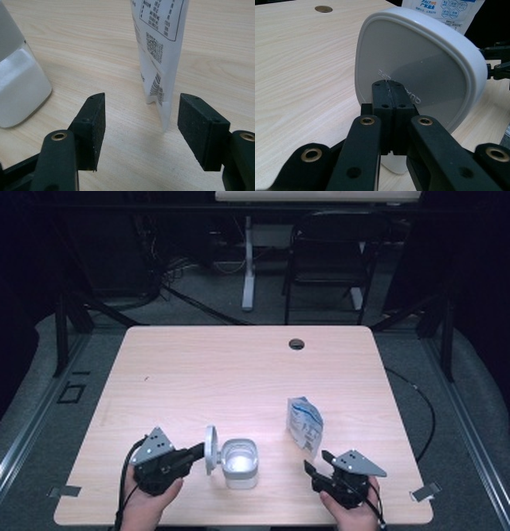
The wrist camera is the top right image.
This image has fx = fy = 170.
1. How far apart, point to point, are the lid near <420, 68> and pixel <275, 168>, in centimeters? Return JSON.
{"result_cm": 19}
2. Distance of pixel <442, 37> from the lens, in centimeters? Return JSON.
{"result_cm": 8}
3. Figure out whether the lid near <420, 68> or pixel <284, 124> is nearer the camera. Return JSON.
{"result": "lid near <420, 68>"}
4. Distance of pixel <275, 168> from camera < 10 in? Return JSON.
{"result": true}
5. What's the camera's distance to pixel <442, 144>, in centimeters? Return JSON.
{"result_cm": 6}
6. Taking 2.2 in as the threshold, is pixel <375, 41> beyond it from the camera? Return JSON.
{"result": true}
